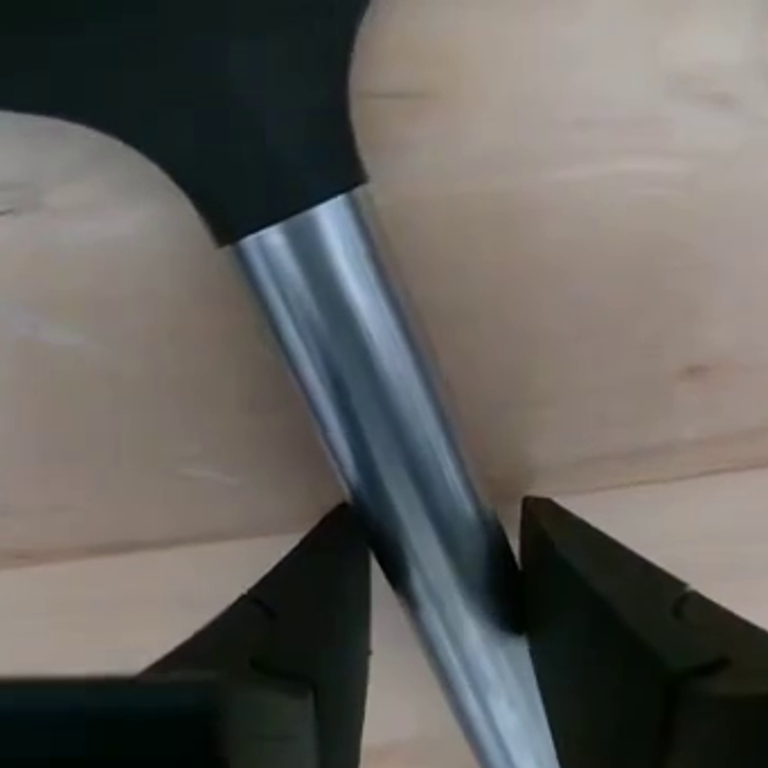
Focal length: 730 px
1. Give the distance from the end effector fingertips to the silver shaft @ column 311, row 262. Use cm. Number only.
5.1
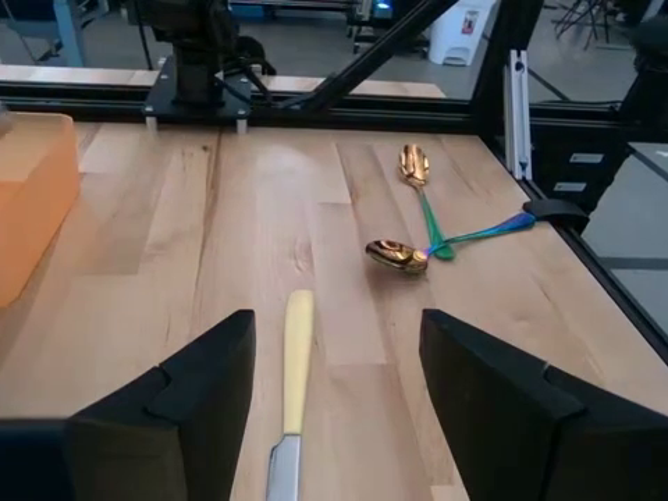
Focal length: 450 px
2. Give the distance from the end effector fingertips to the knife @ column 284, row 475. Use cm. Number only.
16.1
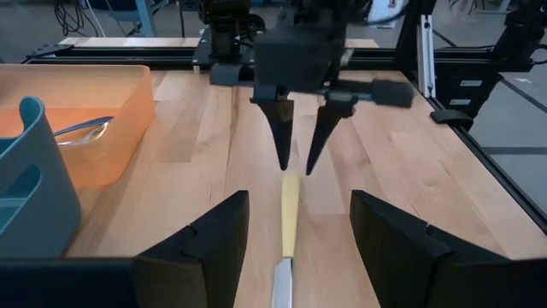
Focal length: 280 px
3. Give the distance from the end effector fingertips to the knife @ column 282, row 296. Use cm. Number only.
15.1
